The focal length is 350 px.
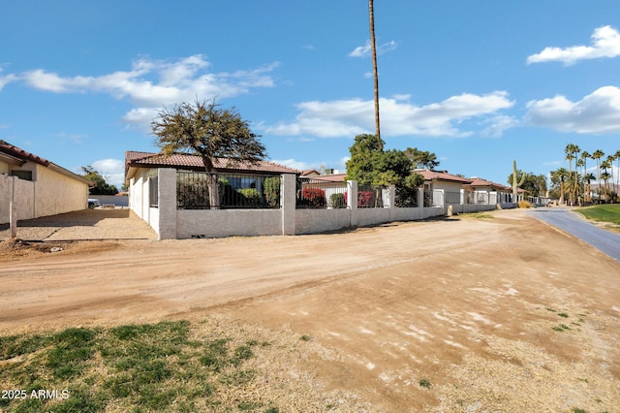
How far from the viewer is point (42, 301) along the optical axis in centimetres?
554

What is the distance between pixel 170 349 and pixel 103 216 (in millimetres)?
20236

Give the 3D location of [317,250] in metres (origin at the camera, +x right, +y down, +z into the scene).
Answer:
(0.23, 1.42, 11.23)

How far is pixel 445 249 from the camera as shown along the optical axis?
465 inches

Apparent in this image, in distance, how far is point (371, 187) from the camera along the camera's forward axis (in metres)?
20.5

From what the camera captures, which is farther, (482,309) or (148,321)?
(482,309)

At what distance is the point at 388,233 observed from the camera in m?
16.3

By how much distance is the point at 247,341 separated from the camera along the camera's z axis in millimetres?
4301

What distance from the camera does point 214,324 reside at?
4.79 meters

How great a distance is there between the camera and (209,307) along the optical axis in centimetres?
549

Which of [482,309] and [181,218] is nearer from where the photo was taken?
[482,309]

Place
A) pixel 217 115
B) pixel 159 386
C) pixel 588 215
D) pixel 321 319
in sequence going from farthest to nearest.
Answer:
1. pixel 588 215
2. pixel 217 115
3. pixel 321 319
4. pixel 159 386

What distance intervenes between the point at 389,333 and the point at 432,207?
23414 millimetres

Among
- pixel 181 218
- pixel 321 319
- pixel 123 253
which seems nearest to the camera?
pixel 321 319

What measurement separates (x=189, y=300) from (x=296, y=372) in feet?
9.45

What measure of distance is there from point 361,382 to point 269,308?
2297 mm

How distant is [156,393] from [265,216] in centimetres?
1127

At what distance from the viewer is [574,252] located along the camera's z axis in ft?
41.5

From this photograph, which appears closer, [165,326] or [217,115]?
[165,326]

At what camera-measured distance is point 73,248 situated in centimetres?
1008

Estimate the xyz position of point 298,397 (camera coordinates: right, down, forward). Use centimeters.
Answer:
(-10, 177, 324)

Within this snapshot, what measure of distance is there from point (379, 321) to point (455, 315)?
1384 millimetres

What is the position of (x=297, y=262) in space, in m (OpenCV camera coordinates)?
(-0.32, 1.47, 9.25)
